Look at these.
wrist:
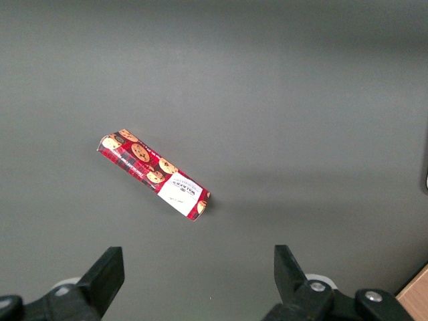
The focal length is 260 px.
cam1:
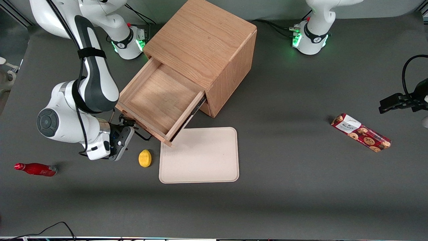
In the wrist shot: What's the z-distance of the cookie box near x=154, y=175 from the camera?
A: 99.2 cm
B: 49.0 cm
B
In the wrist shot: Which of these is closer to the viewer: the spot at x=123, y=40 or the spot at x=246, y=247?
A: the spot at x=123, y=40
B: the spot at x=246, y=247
A
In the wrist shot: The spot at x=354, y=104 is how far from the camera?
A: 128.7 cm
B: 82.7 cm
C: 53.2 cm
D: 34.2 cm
C
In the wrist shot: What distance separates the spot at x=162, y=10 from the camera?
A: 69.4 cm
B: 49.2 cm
B
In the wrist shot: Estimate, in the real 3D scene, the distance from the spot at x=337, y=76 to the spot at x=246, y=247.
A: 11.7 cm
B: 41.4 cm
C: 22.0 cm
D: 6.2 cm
B
